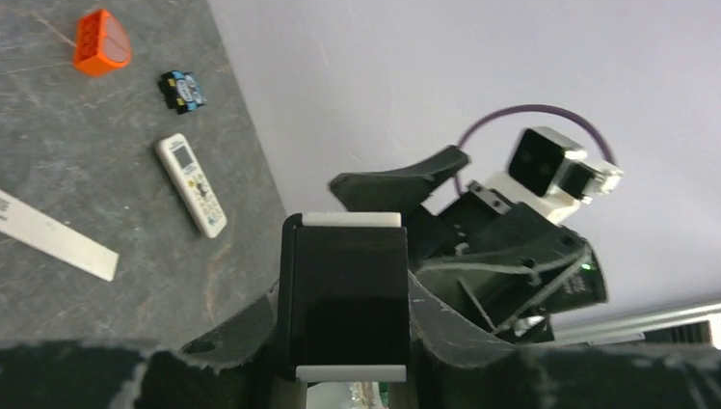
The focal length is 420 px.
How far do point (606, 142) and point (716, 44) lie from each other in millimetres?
210

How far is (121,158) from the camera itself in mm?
430

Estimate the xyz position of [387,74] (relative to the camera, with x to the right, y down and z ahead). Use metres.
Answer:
(0.050, -0.237, 0.767)

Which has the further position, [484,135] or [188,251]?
[484,135]

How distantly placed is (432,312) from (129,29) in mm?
559

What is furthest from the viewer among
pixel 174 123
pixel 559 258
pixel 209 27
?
pixel 209 27

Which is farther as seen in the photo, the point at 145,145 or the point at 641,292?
the point at 641,292

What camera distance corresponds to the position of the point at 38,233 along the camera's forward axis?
1.038 feet

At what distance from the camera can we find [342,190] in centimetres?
26.9

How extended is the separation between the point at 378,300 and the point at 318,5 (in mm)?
783

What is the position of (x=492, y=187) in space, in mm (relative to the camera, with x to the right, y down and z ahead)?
(101, -13, 321)

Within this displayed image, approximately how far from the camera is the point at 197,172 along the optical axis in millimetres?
515

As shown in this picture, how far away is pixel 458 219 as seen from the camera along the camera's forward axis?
0.32 m

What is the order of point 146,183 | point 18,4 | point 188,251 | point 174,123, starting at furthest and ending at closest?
point 174,123
point 188,251
point 146,183
point 18,4

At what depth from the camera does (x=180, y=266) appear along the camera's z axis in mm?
472

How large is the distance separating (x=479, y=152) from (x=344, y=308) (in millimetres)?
753

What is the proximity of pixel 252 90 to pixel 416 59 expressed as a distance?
1.035 feet

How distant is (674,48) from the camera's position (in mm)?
688

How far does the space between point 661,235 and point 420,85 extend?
525 millimetres

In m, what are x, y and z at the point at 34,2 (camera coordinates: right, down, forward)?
(-0.301, -0.186, 0.377)

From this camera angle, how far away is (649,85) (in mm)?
708

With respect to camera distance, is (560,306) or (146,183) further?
(146,183)

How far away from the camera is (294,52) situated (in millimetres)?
777
